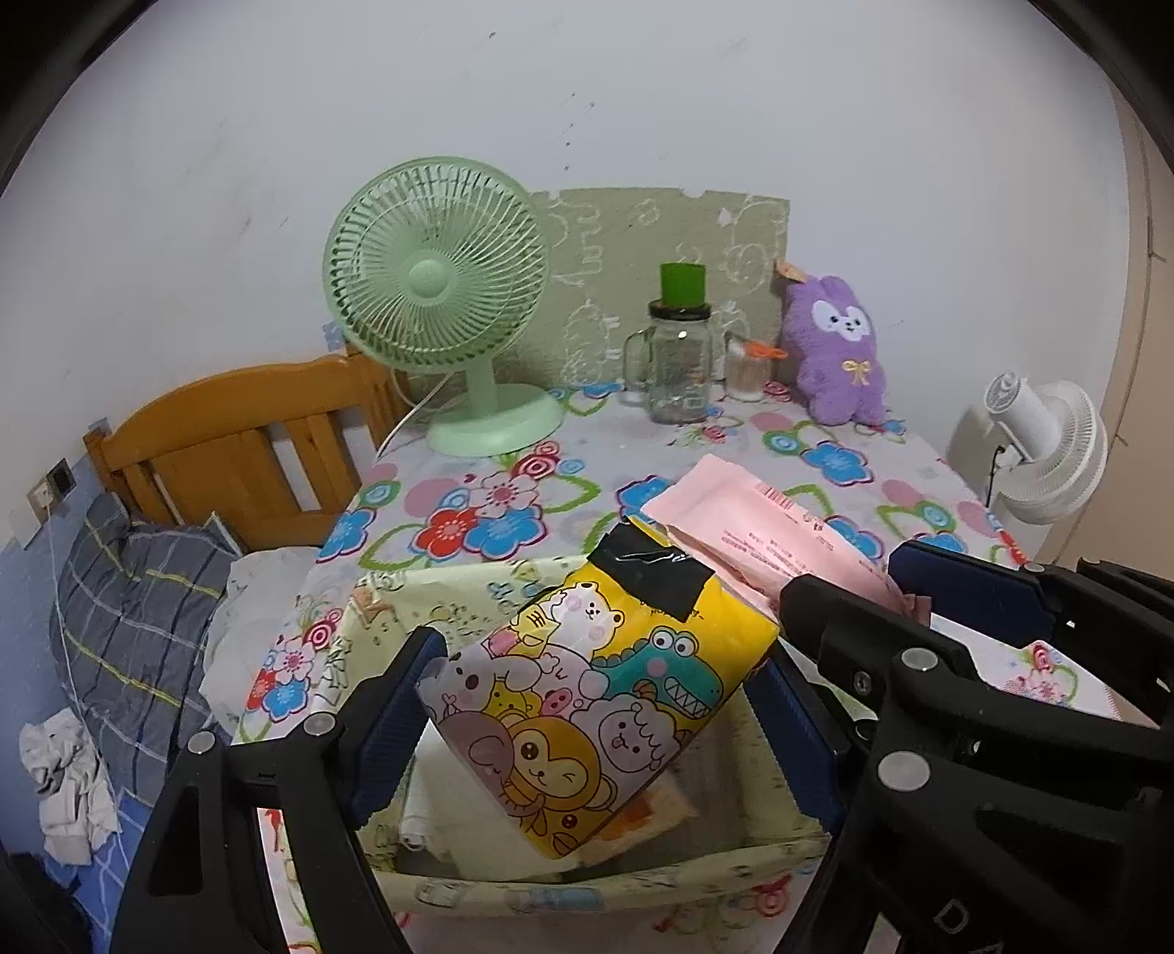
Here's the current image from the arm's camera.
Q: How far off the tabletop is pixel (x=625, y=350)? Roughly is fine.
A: About 5 centimeters.
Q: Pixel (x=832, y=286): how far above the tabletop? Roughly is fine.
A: About 16 centimeters.
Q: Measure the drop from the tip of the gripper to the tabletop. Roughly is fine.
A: About 14 centimeters.
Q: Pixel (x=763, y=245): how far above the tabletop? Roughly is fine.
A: About 21 centimeters.
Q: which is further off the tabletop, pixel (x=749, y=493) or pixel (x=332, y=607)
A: Pixel (x=749, y=493).
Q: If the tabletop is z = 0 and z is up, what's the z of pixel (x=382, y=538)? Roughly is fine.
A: About 0 centimeters.
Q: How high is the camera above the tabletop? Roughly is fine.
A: About 25 centimeters.
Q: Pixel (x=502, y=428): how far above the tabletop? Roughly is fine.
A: About 2 centimeters.
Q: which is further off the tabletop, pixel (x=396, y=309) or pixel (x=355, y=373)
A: Pixel (x=396, y=309).
